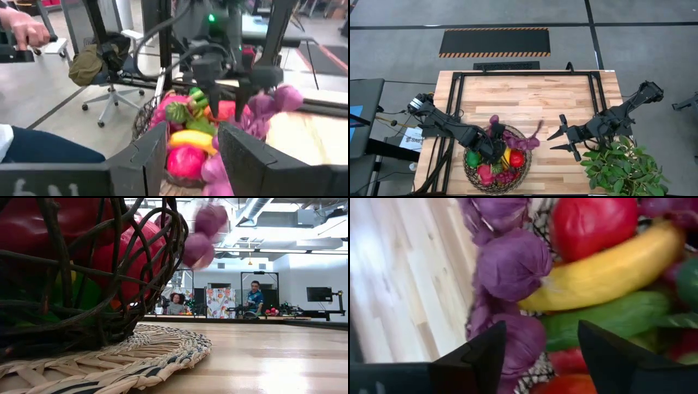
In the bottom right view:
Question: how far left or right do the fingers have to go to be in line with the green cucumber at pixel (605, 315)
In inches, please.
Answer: Approximately 2.2 in to the right.

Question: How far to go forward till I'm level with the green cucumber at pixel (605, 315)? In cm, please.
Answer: The green cucumber at pixel (605, 315) is 3.3 cm ahead.

